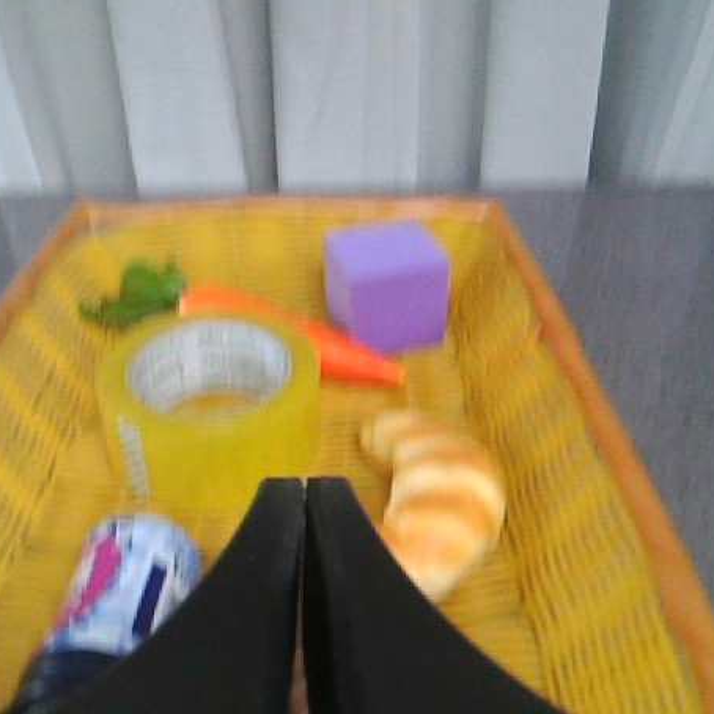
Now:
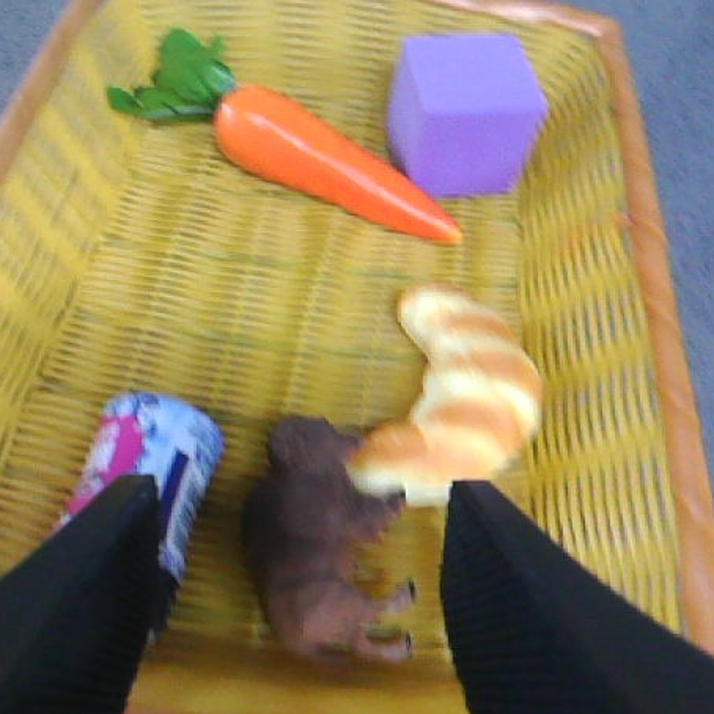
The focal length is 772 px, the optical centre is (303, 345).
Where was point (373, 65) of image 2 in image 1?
[306, 266]
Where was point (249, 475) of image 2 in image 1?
hidden
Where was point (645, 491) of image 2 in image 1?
[611, 533]
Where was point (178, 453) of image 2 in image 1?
[155, 565]
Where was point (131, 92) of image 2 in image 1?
[99, 303]
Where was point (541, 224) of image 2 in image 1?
[476, 359]
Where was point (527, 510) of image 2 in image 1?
[515, 598]
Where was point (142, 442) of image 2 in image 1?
[122, 555]
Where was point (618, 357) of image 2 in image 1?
[562, 435]
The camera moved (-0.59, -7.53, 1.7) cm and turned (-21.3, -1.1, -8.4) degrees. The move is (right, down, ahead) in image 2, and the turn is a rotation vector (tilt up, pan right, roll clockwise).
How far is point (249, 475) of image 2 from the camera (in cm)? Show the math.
Same point in image 1: hidden, so can't triangulate
Depth by eye ≈ 32.2 cm
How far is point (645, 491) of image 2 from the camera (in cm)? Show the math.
Same point in image 1: (611, 533)
Lens distortion: small
With the camera's turn undone = (611, 533) rotated by (21.3, 1.1, 8.4) degrees = (610, 286)
Disparity in y = 286 - 491 = -205 px
Pixels from centre = 286 - 345 = -59 px
Depth = (focal length × move down - pixels from centre × move ahead) / disparity = (772 × (-7.53) - (-59) × 1.7) / (-205) = (-5813.16 - (-100.3)) / (-205) = -5712.86 / (-205) = 27.9 cm
